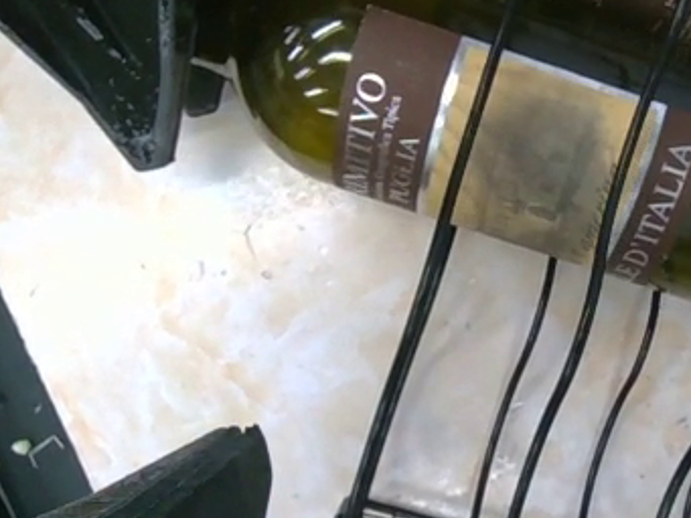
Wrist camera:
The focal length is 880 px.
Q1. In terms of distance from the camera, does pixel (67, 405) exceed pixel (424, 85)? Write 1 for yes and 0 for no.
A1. 1

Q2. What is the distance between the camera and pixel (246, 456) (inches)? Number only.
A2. 5.6

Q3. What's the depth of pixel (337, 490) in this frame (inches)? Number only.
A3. 13.5

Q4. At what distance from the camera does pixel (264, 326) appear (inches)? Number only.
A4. 13.6

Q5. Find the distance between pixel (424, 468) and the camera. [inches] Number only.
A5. 13.3

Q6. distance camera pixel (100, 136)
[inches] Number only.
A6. 13.9

